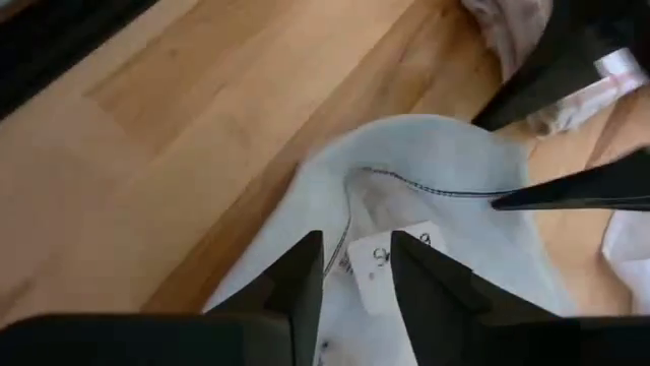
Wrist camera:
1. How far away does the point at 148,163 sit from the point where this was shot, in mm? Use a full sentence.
In this image, the depth of the point at 148,163 is roughly 164 mm.
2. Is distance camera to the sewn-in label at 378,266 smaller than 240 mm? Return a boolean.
True
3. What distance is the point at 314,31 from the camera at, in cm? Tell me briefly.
The point at 314,31 sits 20.2 cm from the camera.
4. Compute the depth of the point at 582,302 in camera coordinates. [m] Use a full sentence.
The point at 582,302 has a depth from the camera of 0.235 m.
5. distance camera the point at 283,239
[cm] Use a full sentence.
The estimated depth of the point at 283,239 from the camera is 16.8 cm.
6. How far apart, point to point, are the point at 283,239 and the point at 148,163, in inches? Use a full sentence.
A straight line from the point at 283,239 to the point at 148,163 would be 3.1 in long.
